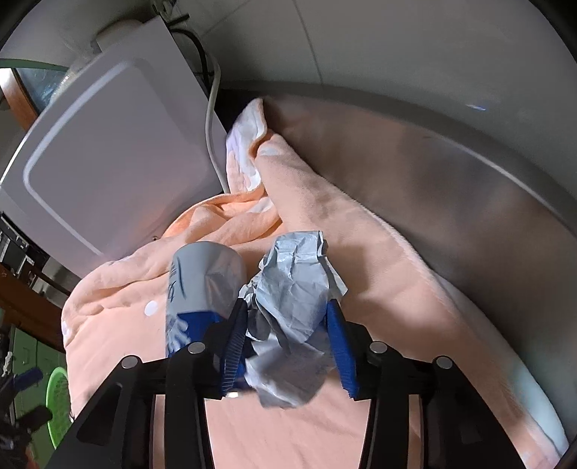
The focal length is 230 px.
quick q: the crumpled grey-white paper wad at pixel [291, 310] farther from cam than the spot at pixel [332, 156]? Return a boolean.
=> false
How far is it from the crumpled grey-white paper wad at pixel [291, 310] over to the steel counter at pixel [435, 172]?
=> It comes to 0.11 m.
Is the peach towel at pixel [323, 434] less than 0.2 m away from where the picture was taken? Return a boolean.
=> true
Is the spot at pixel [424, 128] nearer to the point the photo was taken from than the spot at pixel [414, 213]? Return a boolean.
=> true
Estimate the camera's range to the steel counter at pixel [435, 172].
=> About 0.10 m from the camera.
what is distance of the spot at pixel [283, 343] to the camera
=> Estimated at 0.11 m.
